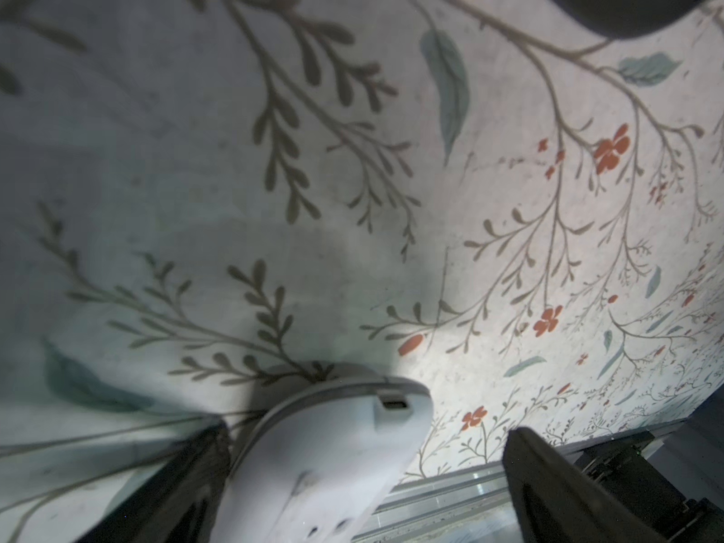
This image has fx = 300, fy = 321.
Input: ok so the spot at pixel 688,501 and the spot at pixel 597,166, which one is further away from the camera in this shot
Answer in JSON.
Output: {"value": "spot at pixel 688,501"}
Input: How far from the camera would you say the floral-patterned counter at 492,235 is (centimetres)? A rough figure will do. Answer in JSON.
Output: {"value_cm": 10}
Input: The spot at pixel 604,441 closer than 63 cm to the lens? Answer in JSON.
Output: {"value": true}
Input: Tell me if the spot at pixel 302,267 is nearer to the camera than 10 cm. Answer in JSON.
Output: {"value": true}
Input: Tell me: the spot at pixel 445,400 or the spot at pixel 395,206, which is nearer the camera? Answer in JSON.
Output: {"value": "spot at pixel 395,206"}
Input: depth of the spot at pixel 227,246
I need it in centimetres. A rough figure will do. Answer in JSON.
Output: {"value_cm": 7}
